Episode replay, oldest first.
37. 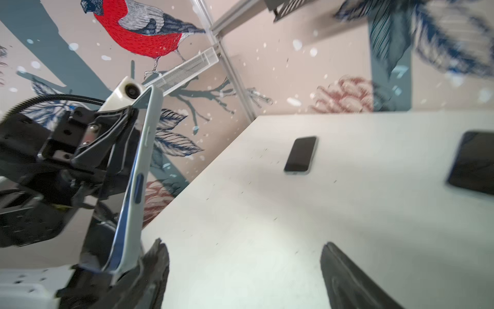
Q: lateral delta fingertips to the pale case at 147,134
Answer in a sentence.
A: For the fingers to line up with the pale case at 147,134, the hand should shift 3.2 inches left.
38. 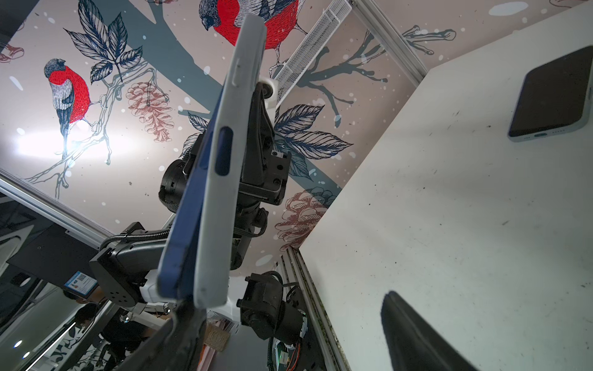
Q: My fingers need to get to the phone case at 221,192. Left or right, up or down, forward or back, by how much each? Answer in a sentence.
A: Relative to the jaws and in their own frame, the phone case at 221,192 is 1.0 inches left, 1.9 inches up and 0.2 inches forward.
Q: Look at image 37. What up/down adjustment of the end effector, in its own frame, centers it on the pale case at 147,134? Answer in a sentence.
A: Looking through the wrist camera, the vertical separation between the gripper's forward line and the pale case at 147,134 is 1.4 inches up.
